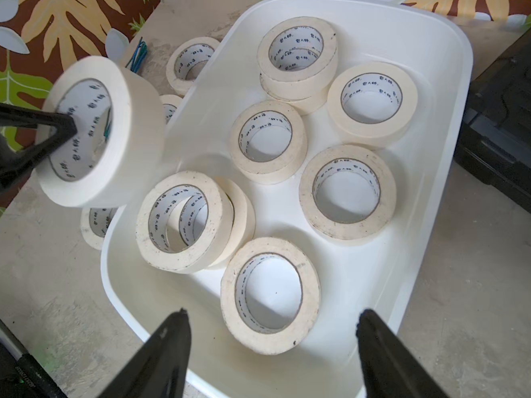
(1) Identify the one closer to the camera: the white smooth plastic tub or the art tape at (347, 158).
Solution: the white smooth plastic tub
(2) Could you tell me whether the art tape at (347, 158) would fit into a gap 30cm wide? Reply YES or NO.
Solution: YES
(3) Checking: how far is the top cream-beige masking tape roll at (90, 175) from my camera right now?
Solution: approx. 21.2cm
(4) Tell me the distance between the top cream-beige masking tape roll at (90, 175) and the white smooth plastic tub at (310, 379).
Solution: approx. 28.1cm
